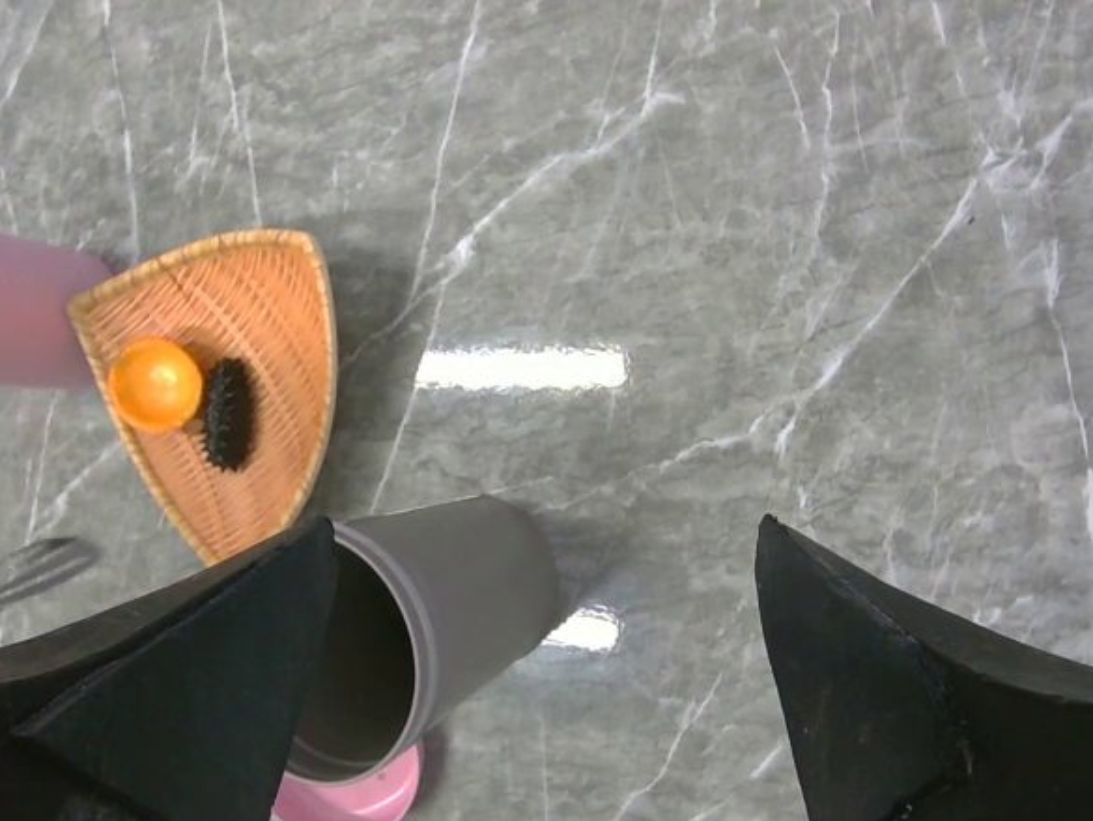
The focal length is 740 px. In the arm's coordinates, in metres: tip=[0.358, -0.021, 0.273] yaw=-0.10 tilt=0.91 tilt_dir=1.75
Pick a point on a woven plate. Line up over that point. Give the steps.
Woven plate: at (243, 294)
Going straight down, the gripper lands at: (723, 473)
Error right in the picture: about -0.303 m
Error up in the picture: about 0.111 m
Picture right, in the arm's axes = (cos(yaw), sin(yaw)) = (cos(-0.10), sin(-0.10)) = (0.995, -0.100)
Picture up, in the arm's axes = (-sin(yaw), cos(yaw)) = (0.100, 0.995)
Move = error right * picture right + error up * picture up = -0.303 * (0.995, -0.100) + 0.111 * (0.100, 0.995) = (-0.290, 0.141) m
New position = tip + move = (0.358, -0.021) + (-0.290, 0.141) = (0.068, 0.120) m
Length of the move = sqrt((-0.290)^2 + 0.141^2) = 0.322 m
Already lined up (within 0.02 m)? 0.322 >= 0.02, so no
